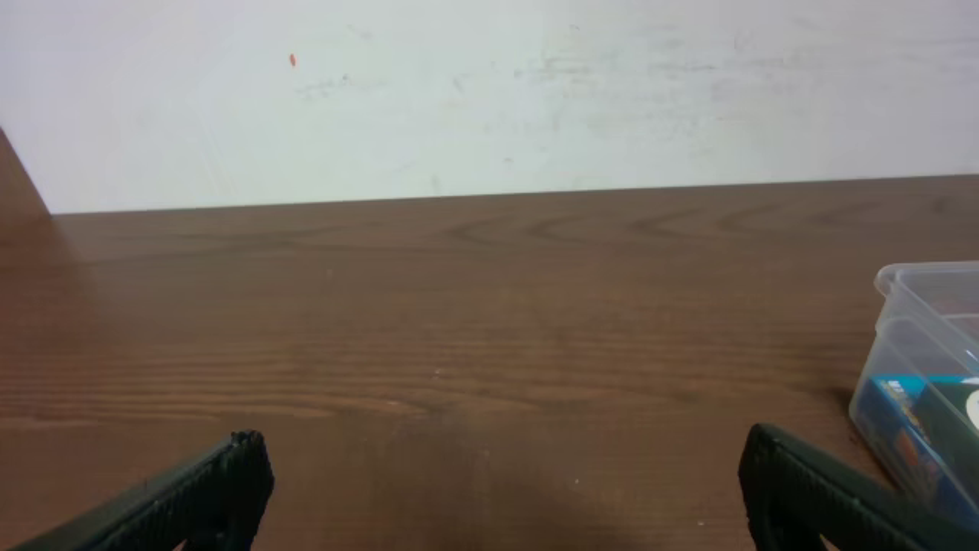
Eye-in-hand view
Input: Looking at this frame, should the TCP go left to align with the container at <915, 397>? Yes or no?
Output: No.
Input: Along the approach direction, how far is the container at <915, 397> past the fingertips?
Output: About 5.1 inches.
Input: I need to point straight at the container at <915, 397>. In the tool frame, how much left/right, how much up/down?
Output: Right 8.6 inches and down 3.7 inches.
